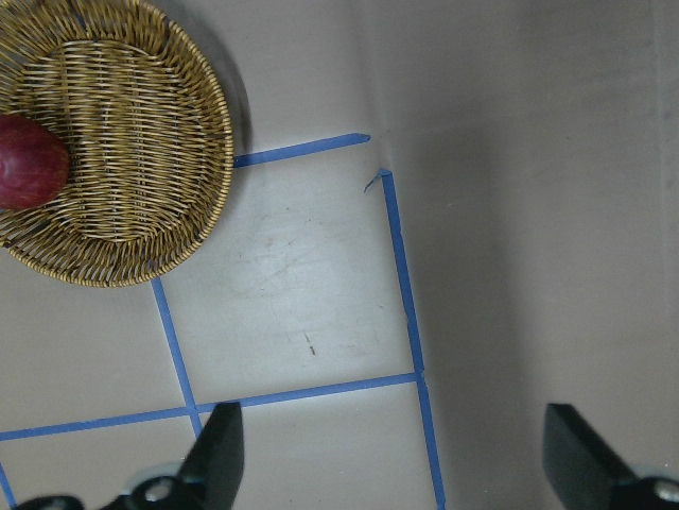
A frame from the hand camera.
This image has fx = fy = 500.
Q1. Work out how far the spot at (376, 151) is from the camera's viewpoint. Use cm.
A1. approximately 43.7 centimetres

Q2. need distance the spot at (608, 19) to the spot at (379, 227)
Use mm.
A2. approximately 254 millimetres

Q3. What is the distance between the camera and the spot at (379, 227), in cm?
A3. approximately 45.4 centimetres

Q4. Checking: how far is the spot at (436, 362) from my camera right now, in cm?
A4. approximately 48.1 centimetres

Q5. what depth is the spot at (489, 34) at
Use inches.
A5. approximately 16.1 inches

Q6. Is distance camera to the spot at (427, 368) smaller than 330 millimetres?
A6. no

